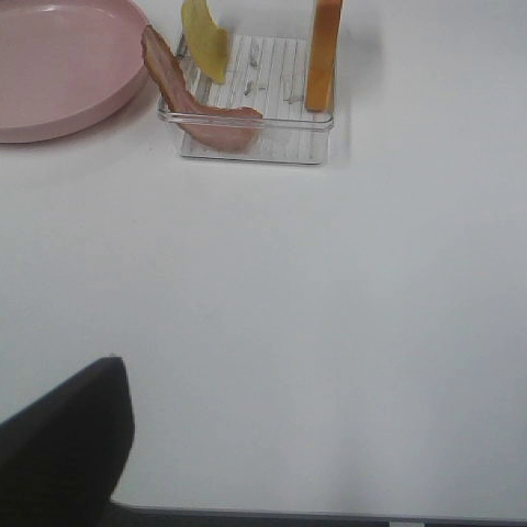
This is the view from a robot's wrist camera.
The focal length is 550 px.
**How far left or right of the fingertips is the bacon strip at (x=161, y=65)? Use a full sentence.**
The horizontal offset in the image from the tool tip to the bacon strip at (x=161, y=65) is 119 millimetres to the left.

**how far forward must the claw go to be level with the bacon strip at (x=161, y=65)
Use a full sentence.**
Along where the gripper points, the separation between its tips and the bacon strip at (x=161, y=65) is 332 millimetres.

